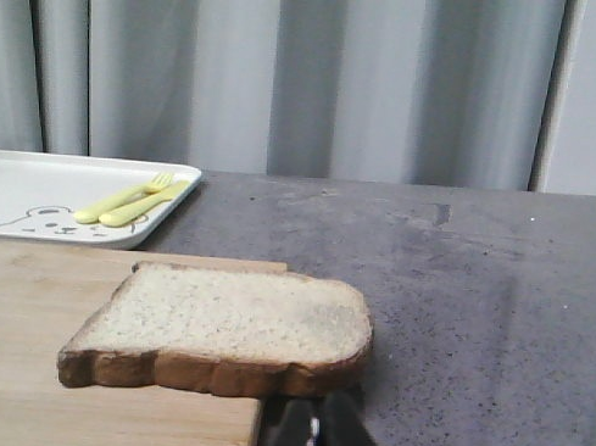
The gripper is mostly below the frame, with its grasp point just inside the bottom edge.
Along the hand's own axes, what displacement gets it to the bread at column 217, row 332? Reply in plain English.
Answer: Go 2.0 inches to the left, 2.1 inches down and 6.4 inches forward.
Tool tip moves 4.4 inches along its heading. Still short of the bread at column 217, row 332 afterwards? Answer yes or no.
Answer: Yes
